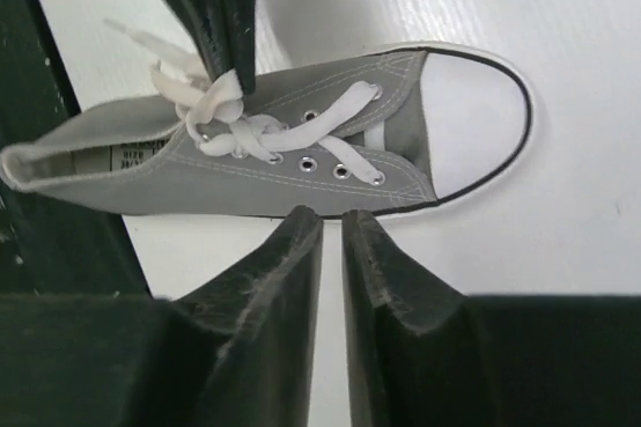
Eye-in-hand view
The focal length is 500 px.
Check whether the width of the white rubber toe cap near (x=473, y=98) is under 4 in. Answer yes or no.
Yes
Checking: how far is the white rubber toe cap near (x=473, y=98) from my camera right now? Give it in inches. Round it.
9 in
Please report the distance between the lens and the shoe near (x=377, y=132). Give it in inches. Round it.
9 in
